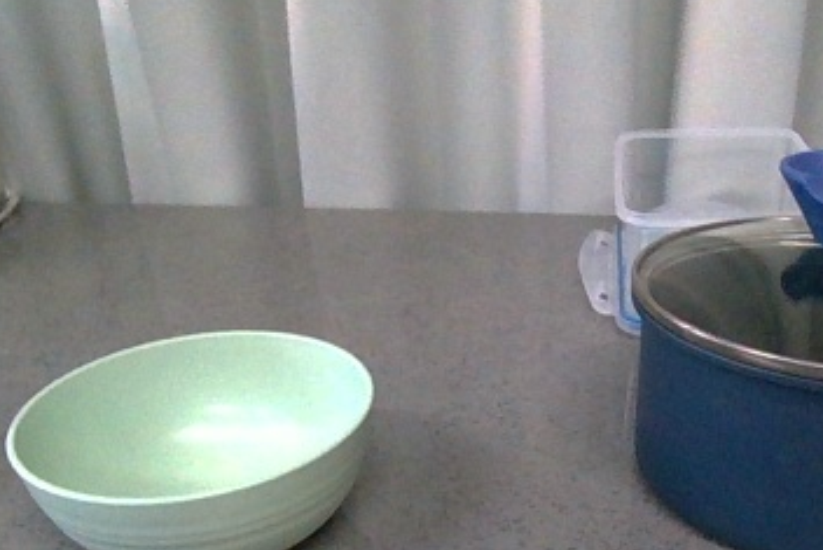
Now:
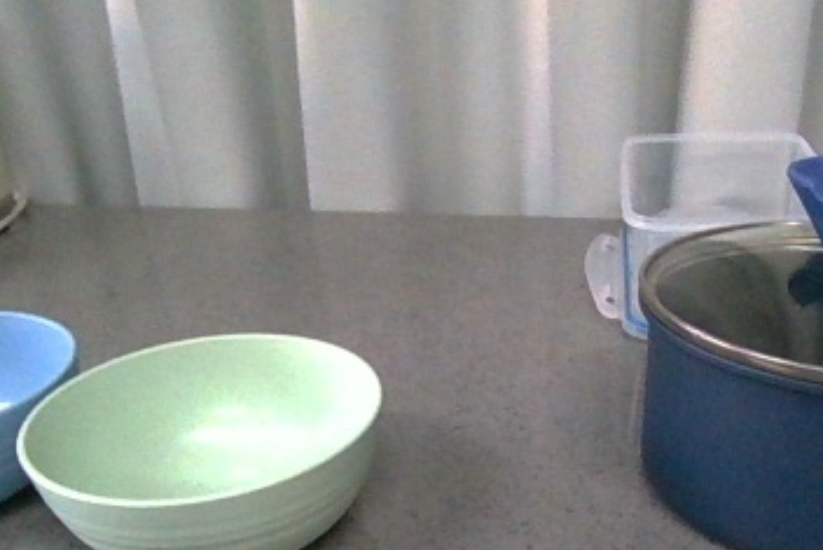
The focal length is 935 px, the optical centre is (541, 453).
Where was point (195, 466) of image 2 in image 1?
[186, 464]
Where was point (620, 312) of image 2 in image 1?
[614, 308]
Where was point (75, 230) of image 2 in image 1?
[68, 227]
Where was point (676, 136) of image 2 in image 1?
[670, 132]
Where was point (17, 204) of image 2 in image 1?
[9, 202]
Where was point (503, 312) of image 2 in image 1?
[497, 309]
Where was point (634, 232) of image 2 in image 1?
[628, 228]
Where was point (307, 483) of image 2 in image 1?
[298, 480]
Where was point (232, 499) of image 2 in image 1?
[222, 497]
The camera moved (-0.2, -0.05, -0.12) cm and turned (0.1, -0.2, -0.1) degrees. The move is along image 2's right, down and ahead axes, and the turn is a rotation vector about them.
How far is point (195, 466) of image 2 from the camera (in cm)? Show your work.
Match in image 1: (186, 464)
Lens distortion: small
With the camera's turn undone = (186, 464) rotated by (-0.1, 0.2, 0.1) degrees = (190, 465)
Disparity in x = 190 − 195 = -5 px, too small to triangulate
Estimated depth ≈ 41.6 cm
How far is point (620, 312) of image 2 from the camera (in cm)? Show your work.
Match in image 1: (614, 308)
Lens distortion: small
With the camera's turn undone = (614, 308) rotated by (-0.1, 0.2, 0.1) degrees = (618, 310)
Disparity in x = 618 − 620 = -2 px, too small to triangulate
Estimated depth ≈ 58.7 cm
